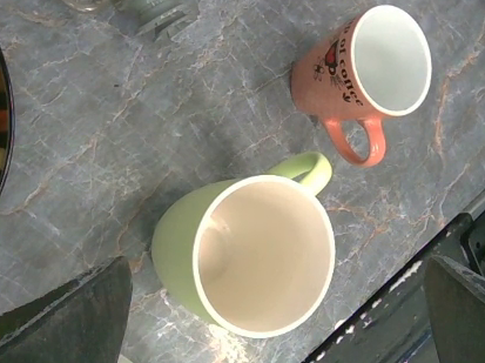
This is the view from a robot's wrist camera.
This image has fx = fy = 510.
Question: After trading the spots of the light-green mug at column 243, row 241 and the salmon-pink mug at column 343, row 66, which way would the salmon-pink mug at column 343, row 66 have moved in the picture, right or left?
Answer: left

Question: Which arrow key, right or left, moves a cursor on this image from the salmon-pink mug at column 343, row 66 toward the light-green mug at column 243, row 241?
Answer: left

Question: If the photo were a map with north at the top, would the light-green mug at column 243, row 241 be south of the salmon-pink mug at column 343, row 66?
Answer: yes

